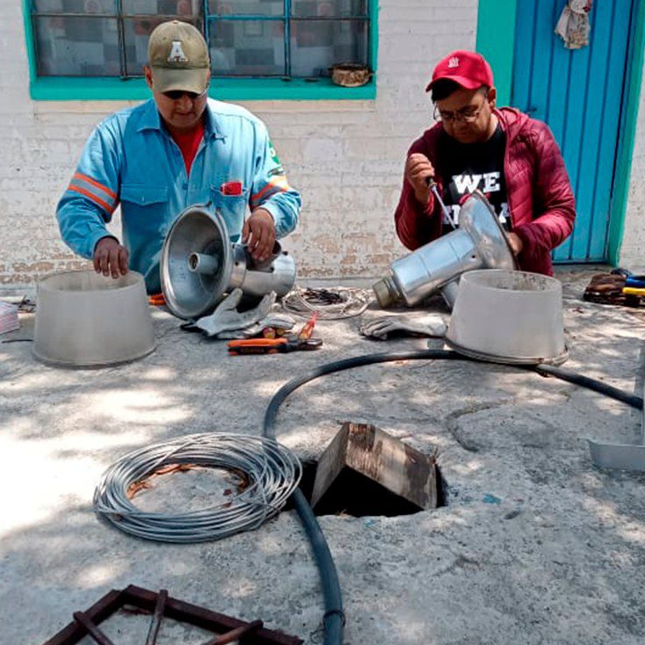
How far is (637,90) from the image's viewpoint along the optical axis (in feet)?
21.5

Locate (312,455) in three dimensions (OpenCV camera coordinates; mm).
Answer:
(-37, 487, 3097)

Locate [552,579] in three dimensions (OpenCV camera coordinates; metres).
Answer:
(0.64, 0.72, 2.34)

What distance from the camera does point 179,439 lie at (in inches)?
120

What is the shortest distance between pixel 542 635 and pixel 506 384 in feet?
5.53

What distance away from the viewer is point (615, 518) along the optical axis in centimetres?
264

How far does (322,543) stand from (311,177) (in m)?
4.42

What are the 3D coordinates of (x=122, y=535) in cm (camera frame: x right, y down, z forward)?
(-61, 65, 258)

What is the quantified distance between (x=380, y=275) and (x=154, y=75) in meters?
3.25

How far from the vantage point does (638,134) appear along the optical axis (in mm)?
6641

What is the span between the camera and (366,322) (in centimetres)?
455

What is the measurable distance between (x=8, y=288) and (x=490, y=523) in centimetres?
492

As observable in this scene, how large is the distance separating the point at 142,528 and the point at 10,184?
14.5ft

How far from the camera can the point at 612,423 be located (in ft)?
11.0

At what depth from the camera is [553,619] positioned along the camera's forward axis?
2181mm

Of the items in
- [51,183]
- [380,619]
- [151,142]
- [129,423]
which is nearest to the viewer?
[380,619]

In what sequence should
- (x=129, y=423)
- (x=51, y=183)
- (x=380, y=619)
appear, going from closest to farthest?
(x=380, y=619) → (x=129, y=423) → (x=51, y=183)

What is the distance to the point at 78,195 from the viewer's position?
13.3ft

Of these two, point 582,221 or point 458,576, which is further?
point 582,221

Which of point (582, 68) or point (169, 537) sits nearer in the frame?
point (169, 537)

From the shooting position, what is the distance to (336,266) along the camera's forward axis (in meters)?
6.77

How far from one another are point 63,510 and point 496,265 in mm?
2380

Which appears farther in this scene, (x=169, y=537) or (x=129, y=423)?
(x=129, y=423)
